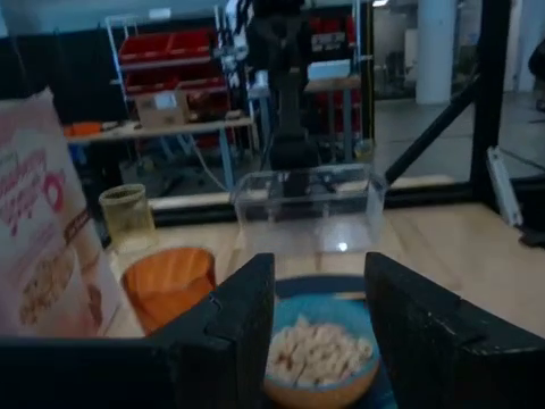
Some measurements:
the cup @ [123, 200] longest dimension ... 12.6 cm.
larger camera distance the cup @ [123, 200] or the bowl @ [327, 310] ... The cup.
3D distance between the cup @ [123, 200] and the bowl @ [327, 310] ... 44.3 cm.
